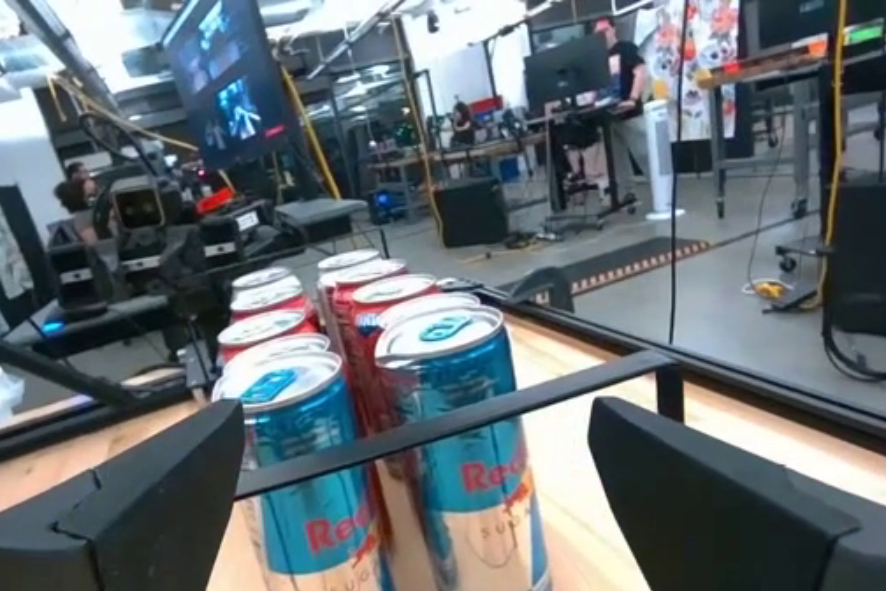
so is the red can at x=266, y=326 left of the tool tip or what
a) Yes b) No
a) Yes
How far would the fingers have to move in a straight line to touch the silver-and-blue can at x=442, y=352?
a) 1.4 in b) 2.5 in c) 4.2 in
c) 4.2 in
how far forward along the gripper's axis is the red can at x=266, y=326 relative to the finger tips
a) 4.8 in b) 2.7 in c) 15.5 in d) 8.7 in
d) 8.7 in
